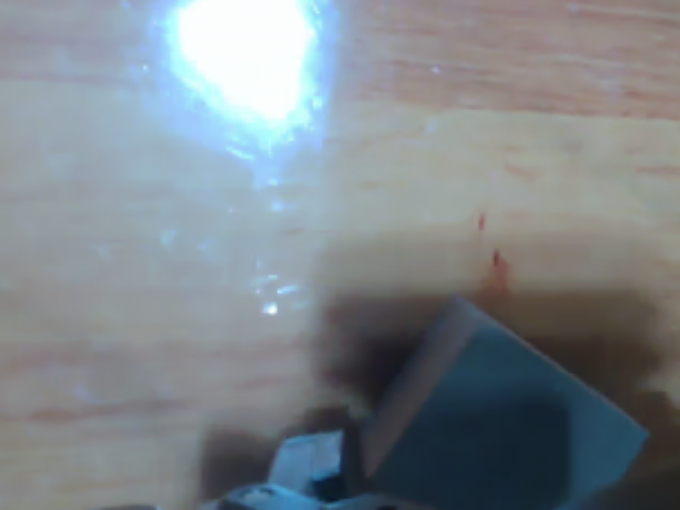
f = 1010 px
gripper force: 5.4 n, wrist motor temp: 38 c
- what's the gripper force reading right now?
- the gripper force reads 5.4 n.
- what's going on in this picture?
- a blurry close-up looks down at a light wood surface with a bright white glare near the top and a dark bluish-grey boxy object casting shadows near the bottom.
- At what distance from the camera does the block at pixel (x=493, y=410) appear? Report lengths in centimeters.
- 24.2 cm or so.
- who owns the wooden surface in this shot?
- there's no way to tell from the photo who owns it.
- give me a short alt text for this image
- boxy object on a wooden surface with bright glare
